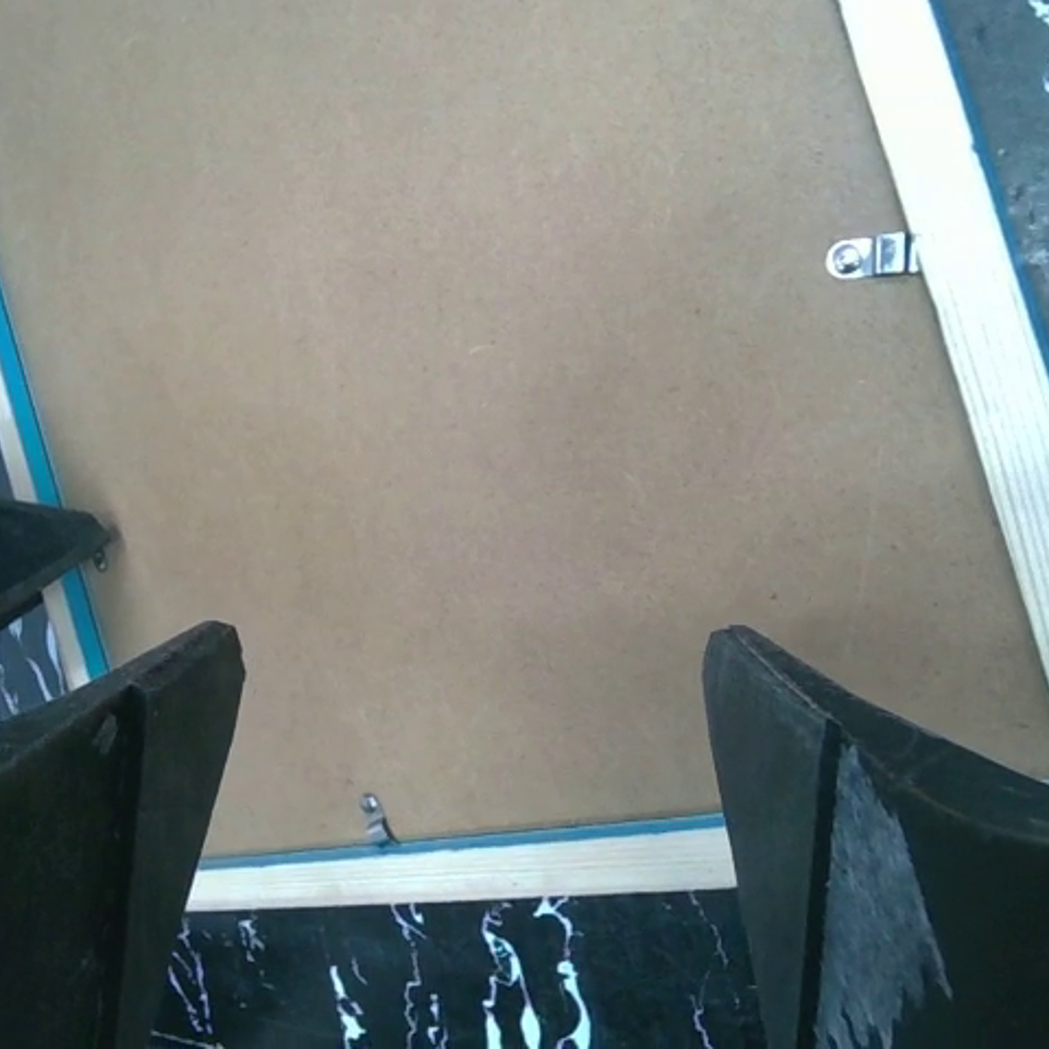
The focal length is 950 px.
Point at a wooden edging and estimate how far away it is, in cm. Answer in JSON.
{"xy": [973, 322], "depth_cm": 18.3}
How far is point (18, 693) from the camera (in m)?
0.41
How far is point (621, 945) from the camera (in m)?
0.26
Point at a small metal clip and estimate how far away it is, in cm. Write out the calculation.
Pixel: (870, 256)
Edge pixels: (826, 261), (915, 251)
Size in pixels = sqrt((915 - 826)^2 + (261 - 251)^2) = 90 px
Real size: about 1.7 cm
Distance = focal length * real size / size in pixels = 950 * 1.7 / 90 = 17.9 cm
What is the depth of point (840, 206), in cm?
19.6
